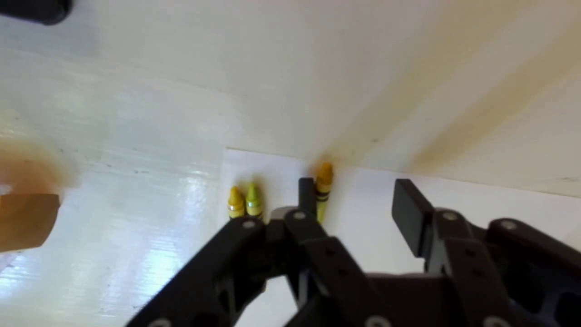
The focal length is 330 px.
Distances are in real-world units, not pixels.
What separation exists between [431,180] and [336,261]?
10.6 centimetres

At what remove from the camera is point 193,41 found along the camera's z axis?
0.412 ft

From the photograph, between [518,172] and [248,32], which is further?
[518,172]

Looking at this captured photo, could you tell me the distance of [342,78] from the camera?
13.8 centimetres

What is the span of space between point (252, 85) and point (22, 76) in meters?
0.09

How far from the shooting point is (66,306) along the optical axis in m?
0.23

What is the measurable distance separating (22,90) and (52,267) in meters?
0.12

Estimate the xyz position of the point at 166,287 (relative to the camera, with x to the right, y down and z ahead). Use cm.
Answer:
(-3.4, 3.3, 8.9)

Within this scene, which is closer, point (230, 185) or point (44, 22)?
point (44, 22)

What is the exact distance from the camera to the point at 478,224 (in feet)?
0.66

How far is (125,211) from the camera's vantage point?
7.01 inches

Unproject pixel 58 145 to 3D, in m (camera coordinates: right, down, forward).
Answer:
(-0.106, -0.009, 0.150)

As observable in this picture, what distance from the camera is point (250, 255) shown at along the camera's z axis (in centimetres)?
10.9

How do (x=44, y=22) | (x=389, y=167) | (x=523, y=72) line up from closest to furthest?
(x=44, y=22) → (x=523, y=72) → (x=389, y=167)

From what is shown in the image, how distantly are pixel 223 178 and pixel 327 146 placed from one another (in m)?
0.06

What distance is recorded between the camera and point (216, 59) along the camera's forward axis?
5.14 inches

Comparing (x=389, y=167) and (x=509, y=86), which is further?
(x=389, y=167)

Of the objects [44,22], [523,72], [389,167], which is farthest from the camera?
[389,167]

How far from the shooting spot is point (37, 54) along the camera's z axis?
0.13 m

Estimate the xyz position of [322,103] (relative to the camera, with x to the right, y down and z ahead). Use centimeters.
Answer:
(1.3, -2.7, 14.5)

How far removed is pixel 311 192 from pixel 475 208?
106 mm

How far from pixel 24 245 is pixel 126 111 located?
77 mm

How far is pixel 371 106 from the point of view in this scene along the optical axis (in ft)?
0.48
